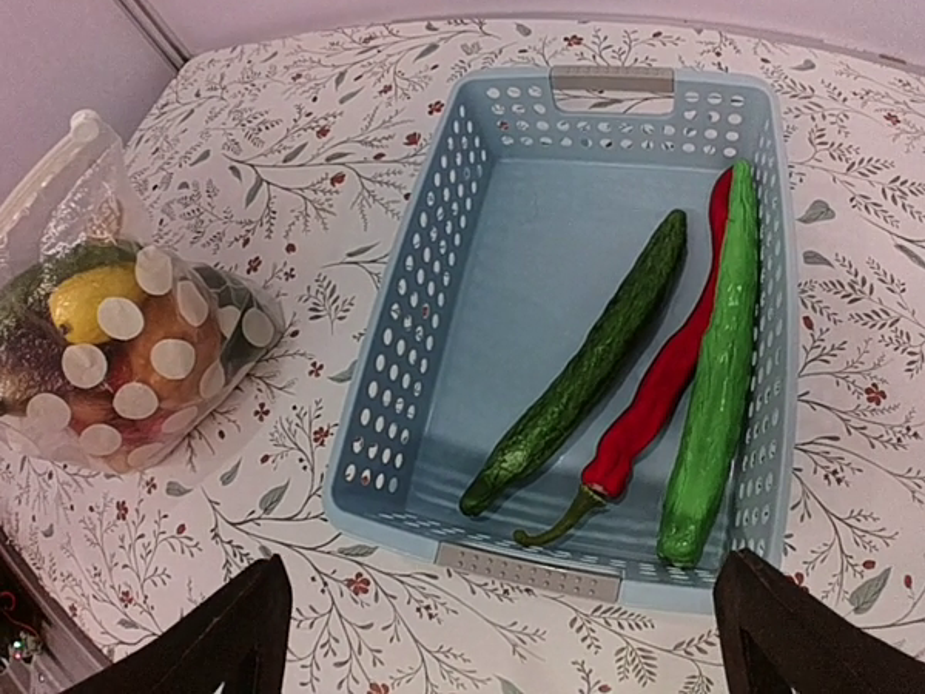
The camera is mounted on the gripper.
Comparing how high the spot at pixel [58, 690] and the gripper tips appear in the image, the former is lower.
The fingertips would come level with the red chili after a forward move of 7.1 in.
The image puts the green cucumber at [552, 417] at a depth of 10.9 in.
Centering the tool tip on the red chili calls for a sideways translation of 3.8 in right.
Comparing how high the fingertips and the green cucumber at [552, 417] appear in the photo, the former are lower.
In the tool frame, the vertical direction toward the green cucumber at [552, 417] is down.
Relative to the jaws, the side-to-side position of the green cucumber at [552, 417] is 1.2 in right.
